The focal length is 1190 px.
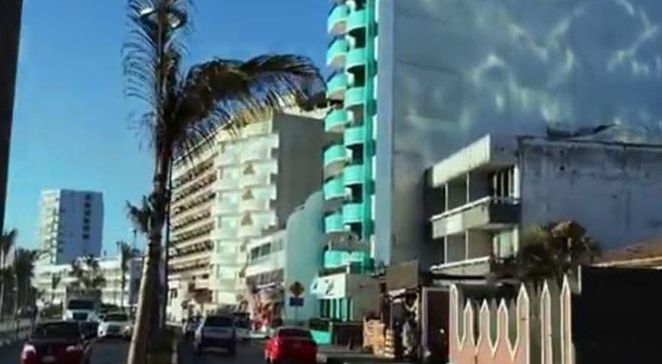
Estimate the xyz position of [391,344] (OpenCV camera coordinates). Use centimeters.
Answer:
(275, 742, 5471)

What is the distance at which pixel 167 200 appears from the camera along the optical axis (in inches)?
838

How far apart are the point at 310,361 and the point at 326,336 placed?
89.4 feet

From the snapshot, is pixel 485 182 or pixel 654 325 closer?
pixel 654 325

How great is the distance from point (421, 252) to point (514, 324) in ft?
150

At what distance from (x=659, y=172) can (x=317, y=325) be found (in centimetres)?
2458

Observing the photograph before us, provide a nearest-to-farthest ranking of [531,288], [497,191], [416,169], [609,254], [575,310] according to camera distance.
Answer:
1. [575,310]
2. [531,288]
3. [609,254]
4. [497,191]
5. [416,169]

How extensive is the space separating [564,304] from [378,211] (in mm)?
53205

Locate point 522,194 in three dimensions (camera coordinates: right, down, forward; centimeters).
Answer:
(1013, 66, 6282)

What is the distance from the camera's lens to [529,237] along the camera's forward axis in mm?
52197

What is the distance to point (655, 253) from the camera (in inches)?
1911

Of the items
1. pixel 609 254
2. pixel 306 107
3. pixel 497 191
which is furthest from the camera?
pixel 497 191

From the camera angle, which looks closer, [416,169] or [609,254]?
[609,254]

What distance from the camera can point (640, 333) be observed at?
25092 millimetres

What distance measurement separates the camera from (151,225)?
2130cm

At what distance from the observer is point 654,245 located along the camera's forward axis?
53.1 m

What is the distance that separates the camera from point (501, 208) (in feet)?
207

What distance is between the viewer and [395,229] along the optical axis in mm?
77302

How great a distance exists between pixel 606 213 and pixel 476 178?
329 inches

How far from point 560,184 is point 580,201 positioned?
1.41m

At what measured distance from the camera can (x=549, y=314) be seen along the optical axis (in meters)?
27.6

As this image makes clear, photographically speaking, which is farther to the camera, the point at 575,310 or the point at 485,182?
the point at 485,182

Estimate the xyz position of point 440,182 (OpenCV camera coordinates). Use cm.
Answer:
(694, 0, 7529)
